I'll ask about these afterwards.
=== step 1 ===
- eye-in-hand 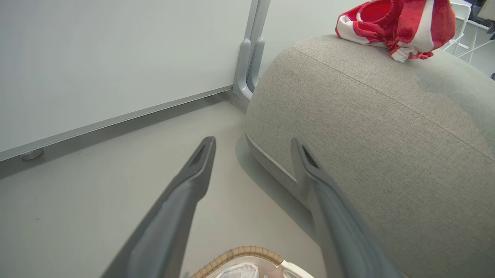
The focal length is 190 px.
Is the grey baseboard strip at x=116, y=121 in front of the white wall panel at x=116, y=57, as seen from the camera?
no
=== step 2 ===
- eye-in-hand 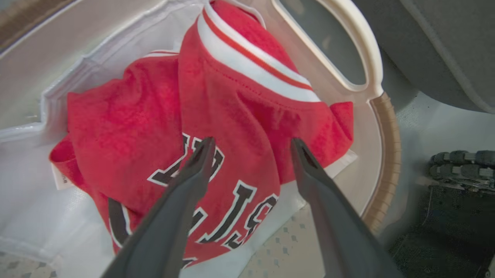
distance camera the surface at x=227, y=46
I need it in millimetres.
100 mm
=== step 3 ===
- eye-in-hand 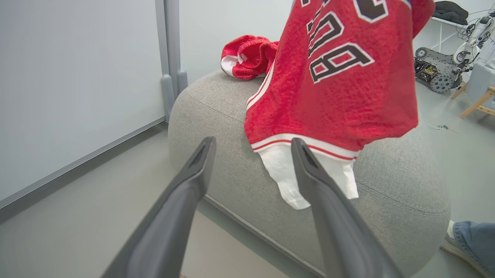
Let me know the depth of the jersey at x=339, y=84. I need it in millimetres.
194 mm
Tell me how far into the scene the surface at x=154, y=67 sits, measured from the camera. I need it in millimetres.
578 mm
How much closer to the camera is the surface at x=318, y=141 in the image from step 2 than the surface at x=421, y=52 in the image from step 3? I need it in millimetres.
1880 mm
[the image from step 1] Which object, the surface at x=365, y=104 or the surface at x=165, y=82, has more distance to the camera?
the surface at x=165, y=82
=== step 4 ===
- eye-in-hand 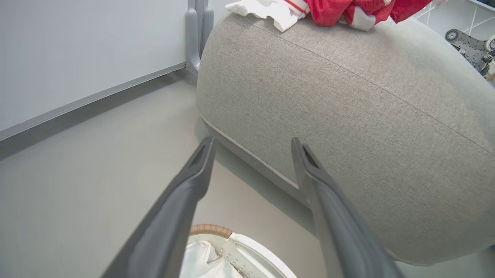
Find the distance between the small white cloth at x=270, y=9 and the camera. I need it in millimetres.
271 mm
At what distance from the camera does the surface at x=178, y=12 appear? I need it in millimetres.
498 mm
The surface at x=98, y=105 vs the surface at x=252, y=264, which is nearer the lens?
the surface at x=252, y=264
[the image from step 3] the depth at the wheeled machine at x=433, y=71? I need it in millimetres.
1938 mm
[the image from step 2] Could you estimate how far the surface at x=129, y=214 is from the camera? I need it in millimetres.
132 mm
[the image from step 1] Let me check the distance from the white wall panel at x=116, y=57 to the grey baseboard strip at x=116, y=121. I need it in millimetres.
155 mm
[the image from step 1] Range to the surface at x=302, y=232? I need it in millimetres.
419 mm
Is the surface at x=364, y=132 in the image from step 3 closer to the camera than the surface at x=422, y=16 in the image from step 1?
yes
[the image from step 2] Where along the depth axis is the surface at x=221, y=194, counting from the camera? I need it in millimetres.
117 mm
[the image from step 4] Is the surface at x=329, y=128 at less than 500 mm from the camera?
yes
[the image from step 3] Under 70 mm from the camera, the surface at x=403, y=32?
no
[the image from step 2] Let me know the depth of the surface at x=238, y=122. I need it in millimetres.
105 mm
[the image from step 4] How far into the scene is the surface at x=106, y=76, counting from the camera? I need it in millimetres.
434 mm
